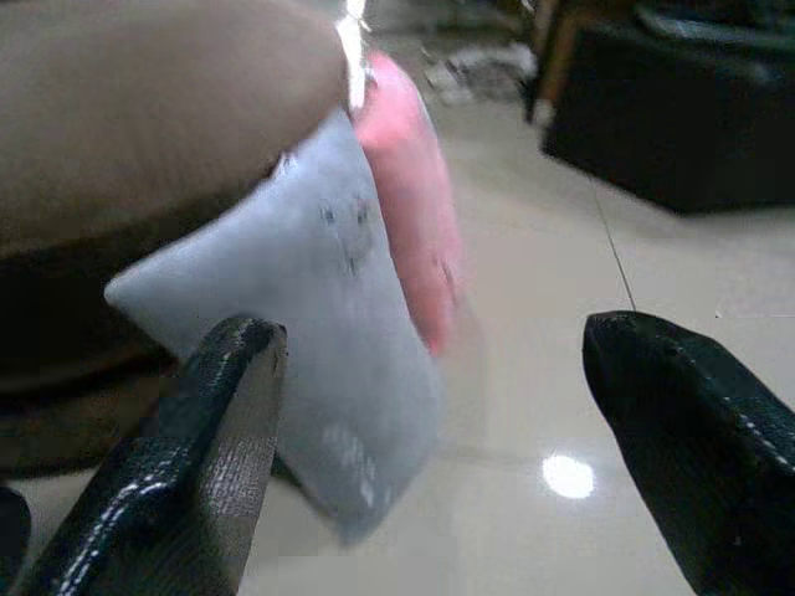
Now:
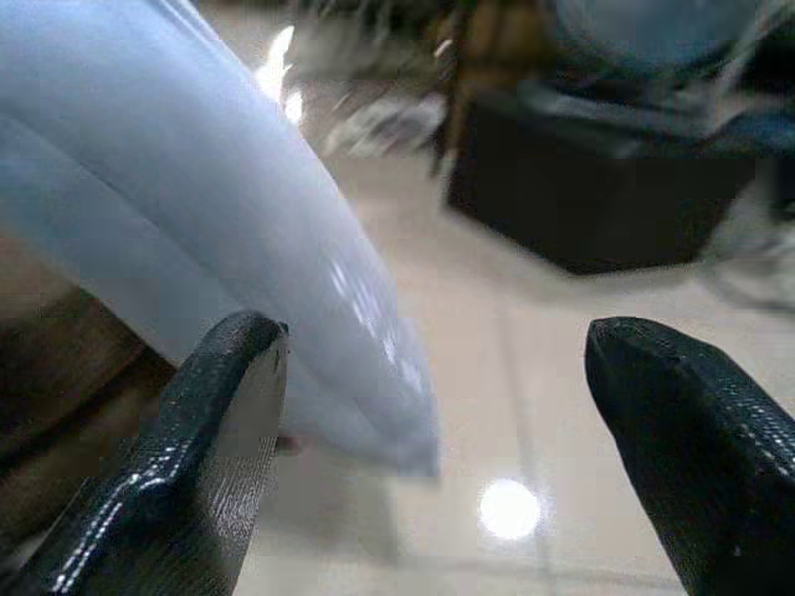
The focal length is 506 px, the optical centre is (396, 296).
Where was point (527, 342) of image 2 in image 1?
[642, 275]
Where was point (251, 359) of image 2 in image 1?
on the gripper
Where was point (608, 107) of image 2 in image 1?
[738, 29]
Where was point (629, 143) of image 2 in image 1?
[764, 65]
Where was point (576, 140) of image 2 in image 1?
[703, 65]
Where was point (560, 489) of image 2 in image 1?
hidden
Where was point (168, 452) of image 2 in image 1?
on the gripper
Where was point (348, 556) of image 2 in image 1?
[485, 460]
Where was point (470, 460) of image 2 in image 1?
hidden
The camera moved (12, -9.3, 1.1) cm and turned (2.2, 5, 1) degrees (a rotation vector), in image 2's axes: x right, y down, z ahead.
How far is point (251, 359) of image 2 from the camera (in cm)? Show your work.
Same point in image 1: it moves with the camera, so can't triangulate
Depth: about 7.8 cm
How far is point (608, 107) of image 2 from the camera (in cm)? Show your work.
Same point in image 1: (738, 29)
Lens distortion: small
With the camera's turn undone = (738, 29) rotated by (-2.2, -5, -1) degrees = (667, 61)
Parallax in x = 667 - 608 = 59 px
Pixels from centre = 667 - 396 = 271 px
Depth = (focal length * move right - pixels from centre * move ahead) / parallax = (506 * 12 - 271 * 1.1) / 59 = (6072 - 298.1) / 59 = 5773.9 / 59 = 97.9 cm
